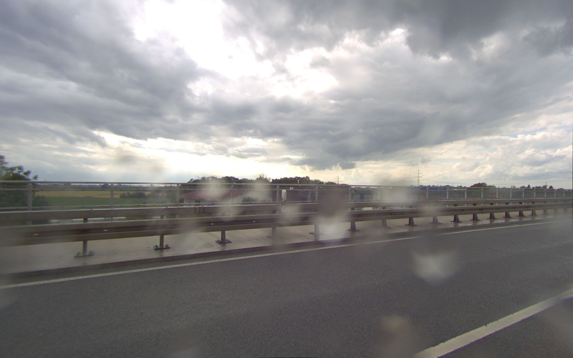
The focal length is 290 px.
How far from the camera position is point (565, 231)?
9.35 metres

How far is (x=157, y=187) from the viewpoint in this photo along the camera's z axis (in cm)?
908

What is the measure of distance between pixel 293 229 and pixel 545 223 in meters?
9.90

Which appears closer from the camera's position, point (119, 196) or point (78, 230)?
point (78, 230)

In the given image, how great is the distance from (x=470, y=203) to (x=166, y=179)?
1127cm

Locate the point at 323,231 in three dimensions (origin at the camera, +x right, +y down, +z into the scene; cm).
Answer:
(94, 131, 798)

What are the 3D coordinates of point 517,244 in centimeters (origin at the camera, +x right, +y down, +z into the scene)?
(573, 153, 735)

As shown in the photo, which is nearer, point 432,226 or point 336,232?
point 336,232

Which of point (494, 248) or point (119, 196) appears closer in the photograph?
point (494, 248)

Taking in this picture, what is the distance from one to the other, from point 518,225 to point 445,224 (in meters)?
2.92

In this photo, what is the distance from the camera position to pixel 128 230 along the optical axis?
556cm

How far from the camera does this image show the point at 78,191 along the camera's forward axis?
7935mm

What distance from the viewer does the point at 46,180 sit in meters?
7.71

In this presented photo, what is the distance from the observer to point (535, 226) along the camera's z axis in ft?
33.7

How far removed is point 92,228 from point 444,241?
307 inches

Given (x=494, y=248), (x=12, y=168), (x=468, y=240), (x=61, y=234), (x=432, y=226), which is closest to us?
(x=61, y=234)

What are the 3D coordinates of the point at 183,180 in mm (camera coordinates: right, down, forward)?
(-3375, -24, 9411)

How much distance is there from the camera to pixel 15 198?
2915 cm

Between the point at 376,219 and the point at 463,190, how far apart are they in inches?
389

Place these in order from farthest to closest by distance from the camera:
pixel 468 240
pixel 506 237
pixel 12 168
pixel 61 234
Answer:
pixel 12 168 > pixel 506 237 > pixel 468 240 > pixel 61 234

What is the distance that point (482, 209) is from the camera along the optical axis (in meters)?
12.1

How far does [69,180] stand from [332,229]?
23.9 feet

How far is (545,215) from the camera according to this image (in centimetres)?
1389
